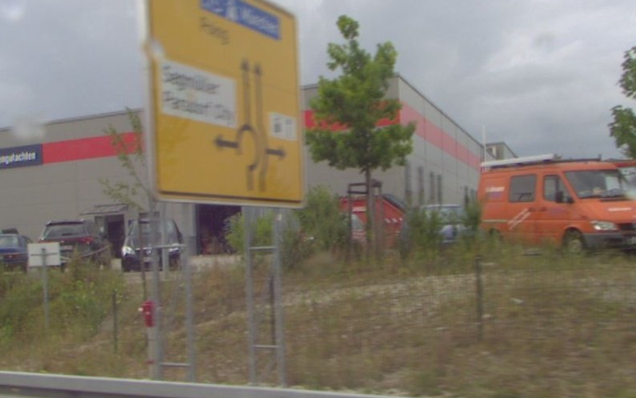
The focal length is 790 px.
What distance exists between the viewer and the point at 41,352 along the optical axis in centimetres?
1242

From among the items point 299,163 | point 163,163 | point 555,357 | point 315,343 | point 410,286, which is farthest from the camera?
point 410,286

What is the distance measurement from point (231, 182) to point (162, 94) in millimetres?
1183

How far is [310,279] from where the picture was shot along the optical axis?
15583 millimetres

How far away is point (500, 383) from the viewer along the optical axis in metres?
8.72

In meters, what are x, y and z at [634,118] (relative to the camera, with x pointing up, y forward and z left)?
(1.81, 20.73, -7.65)

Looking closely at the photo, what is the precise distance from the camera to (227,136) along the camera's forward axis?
720 cm

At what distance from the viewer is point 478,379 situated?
8959mm

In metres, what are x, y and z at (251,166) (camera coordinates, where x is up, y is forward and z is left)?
(0.30, 7.65, 0.66)

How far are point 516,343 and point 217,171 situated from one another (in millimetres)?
3863

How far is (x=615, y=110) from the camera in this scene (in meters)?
21.7

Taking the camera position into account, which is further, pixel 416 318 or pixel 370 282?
pixel 370 282

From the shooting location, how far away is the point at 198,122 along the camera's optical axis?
678cm

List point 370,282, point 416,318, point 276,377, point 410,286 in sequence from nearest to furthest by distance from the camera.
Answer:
point 276,377, point 416,318, point 410,286, point 370,282

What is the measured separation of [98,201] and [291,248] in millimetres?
23738

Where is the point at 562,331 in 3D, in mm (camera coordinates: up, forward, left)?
(-1542, 9805, -2907)

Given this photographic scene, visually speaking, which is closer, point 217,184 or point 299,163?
point 217,184

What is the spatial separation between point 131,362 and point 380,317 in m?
4.21

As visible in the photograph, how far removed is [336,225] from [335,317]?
15.9ft

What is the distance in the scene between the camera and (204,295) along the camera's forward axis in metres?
16.5

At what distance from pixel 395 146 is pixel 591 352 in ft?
29.0

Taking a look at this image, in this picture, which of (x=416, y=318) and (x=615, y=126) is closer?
(x=416, y=318)

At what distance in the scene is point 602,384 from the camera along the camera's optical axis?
8.28m
